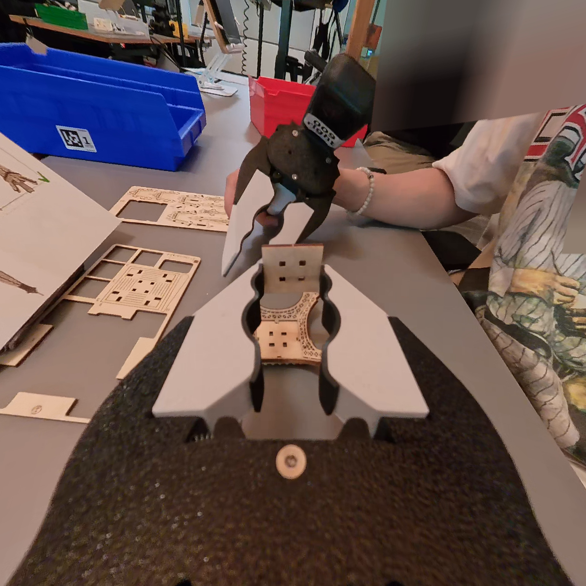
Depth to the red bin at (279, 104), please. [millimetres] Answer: Measured from the camera, the red bin at (279, 104) is 578 millimetres away.
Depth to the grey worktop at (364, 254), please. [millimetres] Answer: Measured from the camera, the grey worktop at (364, 254) is 322 millimetres away.
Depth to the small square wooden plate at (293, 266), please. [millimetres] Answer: Measured from the camera, the small square wooden plate at (293, 266) is 135 millimetres away.
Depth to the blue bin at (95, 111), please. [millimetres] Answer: Measured from the camera, the blue bin at (95, 111) is 333 millimetres away.
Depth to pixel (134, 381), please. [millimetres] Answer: Measured from the camera, pixel (134, 381) is 70 millimetres away.
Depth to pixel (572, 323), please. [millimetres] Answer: Measured from the camera, pixel (572, 323) is 216 millimetres away.
